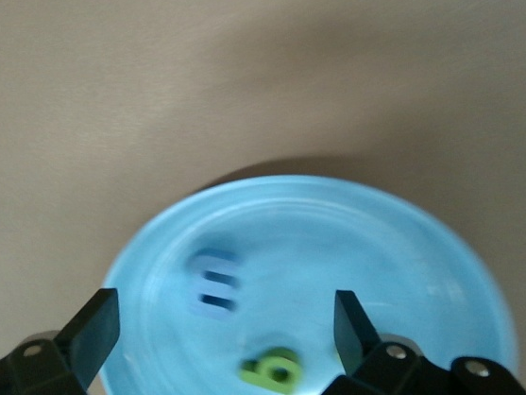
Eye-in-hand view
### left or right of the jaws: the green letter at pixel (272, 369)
Right.

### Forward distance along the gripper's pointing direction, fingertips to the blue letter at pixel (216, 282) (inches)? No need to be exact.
1 inch.

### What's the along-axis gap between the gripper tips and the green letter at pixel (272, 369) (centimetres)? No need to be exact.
3 centimetres.

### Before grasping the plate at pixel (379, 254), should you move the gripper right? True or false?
True.

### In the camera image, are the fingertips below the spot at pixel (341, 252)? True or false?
True.

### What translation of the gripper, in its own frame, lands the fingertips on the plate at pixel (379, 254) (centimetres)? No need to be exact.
It's 7 centimetres right, 2 centimetres up and 2 centimetres forward in the gripper's frame.

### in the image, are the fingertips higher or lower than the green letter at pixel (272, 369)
In the image, the fingertips appear higher than the green letter at pixel (272, 369).

